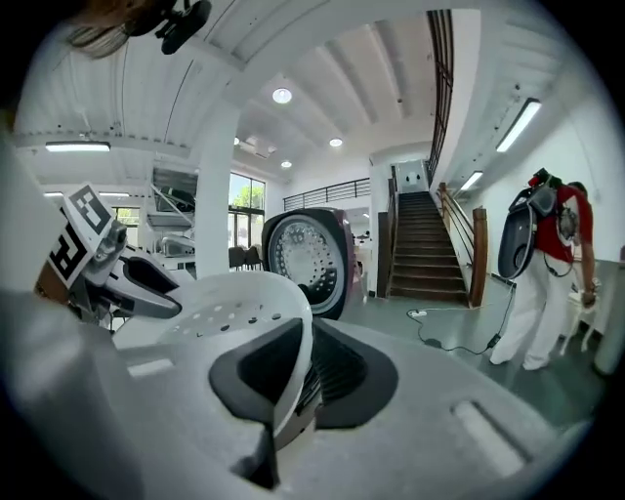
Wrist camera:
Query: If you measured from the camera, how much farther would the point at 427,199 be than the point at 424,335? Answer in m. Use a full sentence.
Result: The additional distance from the camera to the point at 427,199, beyond the point at 424,335, is 2.96 meters.
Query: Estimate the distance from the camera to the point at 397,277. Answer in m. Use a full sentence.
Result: Seen from the camera, the point at 397,277 lies at a depth of 2.22 meters.
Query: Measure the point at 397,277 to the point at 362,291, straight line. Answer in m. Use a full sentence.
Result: The 3D distance between the point at 397,277 and the point at 362,291 comes to 0.64 meters.
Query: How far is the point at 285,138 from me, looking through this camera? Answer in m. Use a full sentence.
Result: Measured from the camera, the point at 285,138 is 5.21 meters away.
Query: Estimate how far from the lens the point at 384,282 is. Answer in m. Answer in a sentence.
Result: The distance between the camera and the point at 384,282 comes out to 2.04 meters.
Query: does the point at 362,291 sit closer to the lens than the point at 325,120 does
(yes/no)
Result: Yes.
